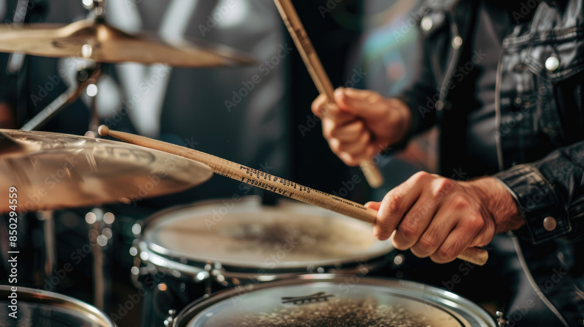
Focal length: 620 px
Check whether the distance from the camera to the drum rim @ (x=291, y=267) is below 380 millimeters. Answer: No.
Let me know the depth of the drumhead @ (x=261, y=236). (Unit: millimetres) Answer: Looks like 844 millimeters.
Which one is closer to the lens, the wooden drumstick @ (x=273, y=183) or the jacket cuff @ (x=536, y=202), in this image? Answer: The wooden drumstick is closer.
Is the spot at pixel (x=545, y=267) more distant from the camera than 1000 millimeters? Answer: No.
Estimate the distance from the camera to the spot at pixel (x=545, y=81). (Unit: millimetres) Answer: 803 millimeters, roughly.
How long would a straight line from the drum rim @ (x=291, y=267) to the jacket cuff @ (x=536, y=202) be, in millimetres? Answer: My estimate is 277 millimeters.
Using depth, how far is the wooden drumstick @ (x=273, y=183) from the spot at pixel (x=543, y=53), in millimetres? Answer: The distance is about 472 millimeters.
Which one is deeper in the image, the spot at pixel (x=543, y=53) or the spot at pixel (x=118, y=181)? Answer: The spot at pixel (x=543, y=53).
